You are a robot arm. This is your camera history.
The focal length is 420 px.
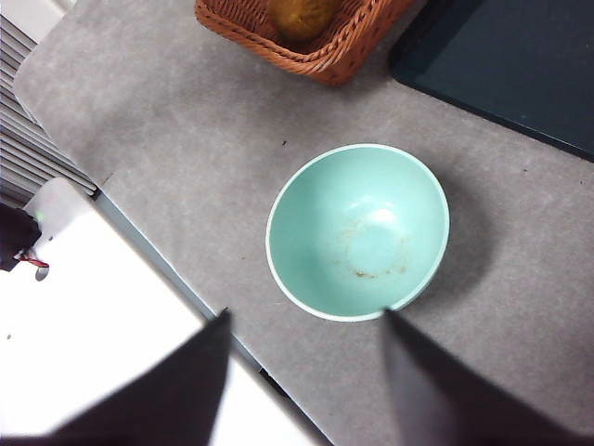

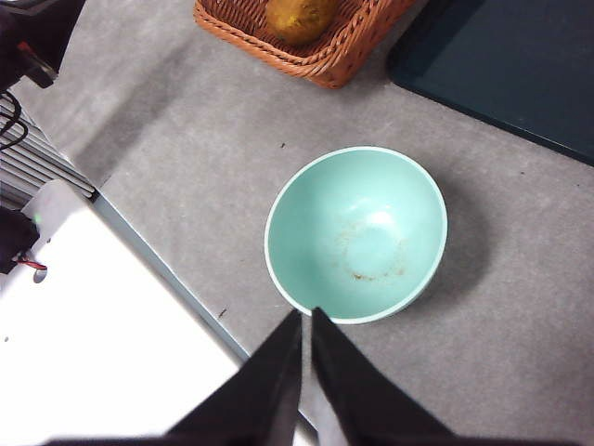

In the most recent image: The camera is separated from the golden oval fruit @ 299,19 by 37.2 centimeters.
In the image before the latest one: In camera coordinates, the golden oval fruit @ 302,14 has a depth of 37.0 centimeters.
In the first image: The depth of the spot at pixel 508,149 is 30.2 centimeters.
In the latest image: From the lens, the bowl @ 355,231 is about 32.5 centimeters away.
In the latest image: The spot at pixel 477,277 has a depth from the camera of 27.9 centimeters.
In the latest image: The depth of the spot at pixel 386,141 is 34.5 centimeters.
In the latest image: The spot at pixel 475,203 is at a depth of 29.8 centimeters.
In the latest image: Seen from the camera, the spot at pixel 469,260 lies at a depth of 28.6 centimeters.
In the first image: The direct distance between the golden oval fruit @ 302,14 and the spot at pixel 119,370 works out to 34.5 centimeters.
